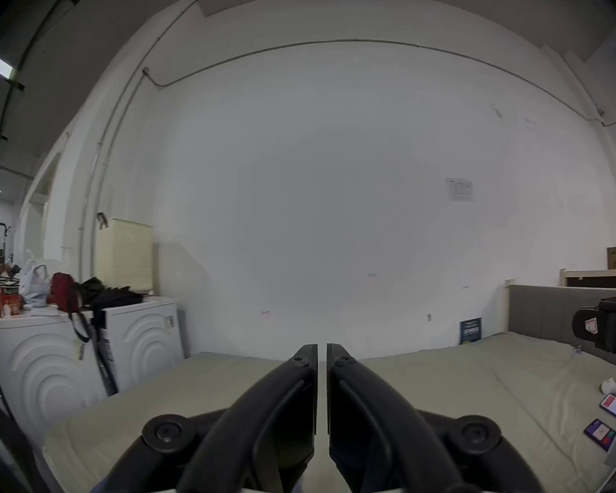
the surface at x=177, y=129 depth ... 1.56 meters
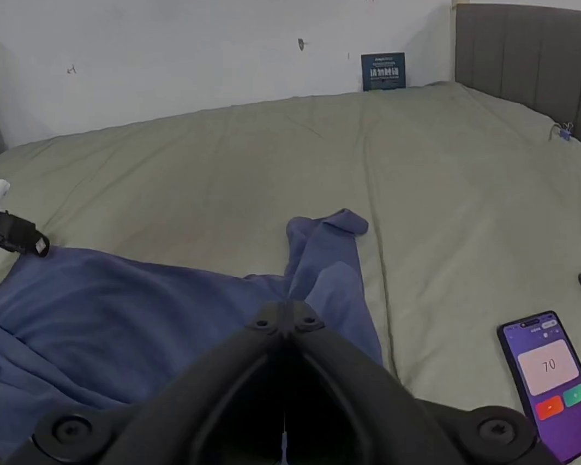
the surface at x=229, y=186 depth ... 0.55 meters
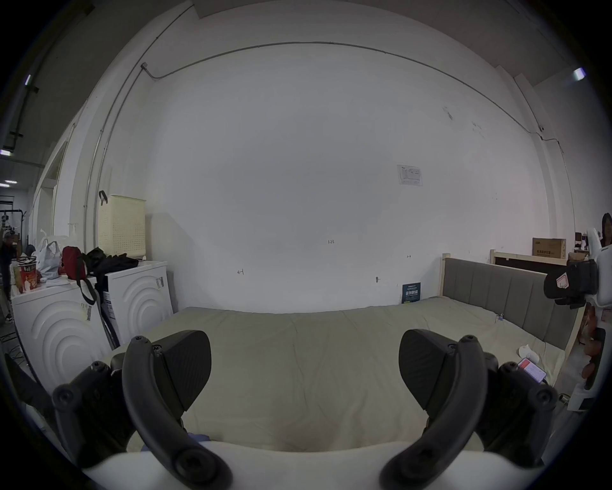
the surface at x=332, y=337 depth ... 0.82 meters
